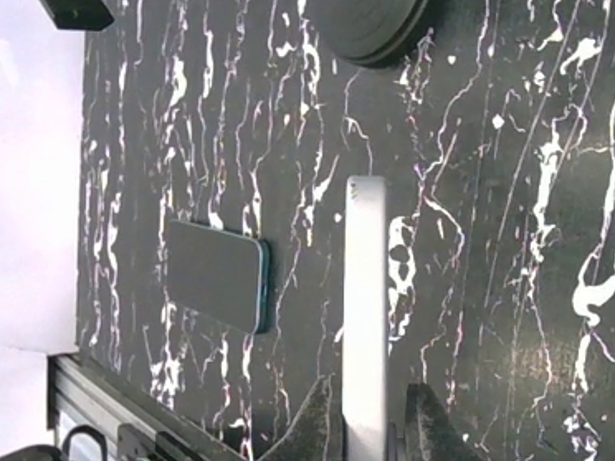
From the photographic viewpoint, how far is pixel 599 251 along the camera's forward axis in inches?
12.02

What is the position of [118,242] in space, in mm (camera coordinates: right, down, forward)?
(-191, 14, 758)

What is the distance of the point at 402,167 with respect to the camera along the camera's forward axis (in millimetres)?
413

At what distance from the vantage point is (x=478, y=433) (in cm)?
35.9

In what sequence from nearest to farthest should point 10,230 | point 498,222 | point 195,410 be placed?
point 498,222
point 195,410
point 10,230

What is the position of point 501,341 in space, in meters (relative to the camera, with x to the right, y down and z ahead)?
(0.098, 0.056, 0.349)

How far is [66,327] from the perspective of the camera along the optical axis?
2.988 ft

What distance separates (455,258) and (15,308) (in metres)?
0.662

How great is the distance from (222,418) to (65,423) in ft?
1.316

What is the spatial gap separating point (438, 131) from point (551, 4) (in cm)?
8.7

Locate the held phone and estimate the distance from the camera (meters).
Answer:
[364,255], 0.124 meters

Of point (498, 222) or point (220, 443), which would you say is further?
point (220, 443)

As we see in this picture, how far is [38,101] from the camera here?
86.5 centimetres

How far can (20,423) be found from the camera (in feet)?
2.960

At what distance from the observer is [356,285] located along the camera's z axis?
0.122 meters

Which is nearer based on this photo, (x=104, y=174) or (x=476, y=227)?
(x=476, y=227)

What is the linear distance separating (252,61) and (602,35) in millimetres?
295

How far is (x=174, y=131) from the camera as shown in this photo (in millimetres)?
654
